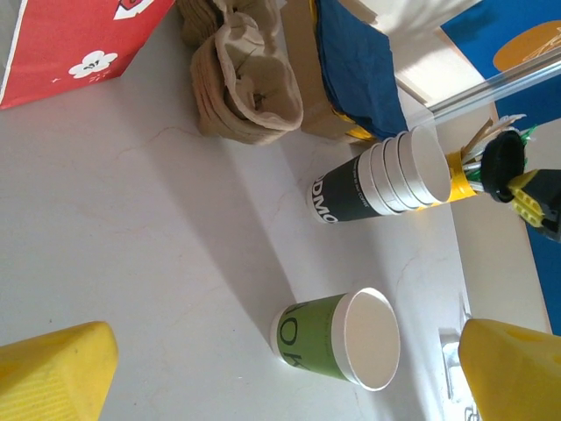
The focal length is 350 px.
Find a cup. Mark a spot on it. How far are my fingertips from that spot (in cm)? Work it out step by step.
Where the fingertips would meet: pixel (286, 338), depth ≈ 9.4 cm
Cup: pixel (339, 337), depth ≈ 28.6 cm
Forward = object depth - fingertip depth = 28.6 - 9.4 = 19.2 cm
Right of the fingertips ≈ 4.7 cm
Down from the fingertips ≈ 7.1 cm
Total distance = √(forward² + right² + down²) = √(19.2² + 4.7² + 7.1²) = 21.0 cm
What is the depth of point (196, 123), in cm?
36.9
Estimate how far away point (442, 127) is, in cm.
91.4
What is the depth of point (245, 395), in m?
0.332
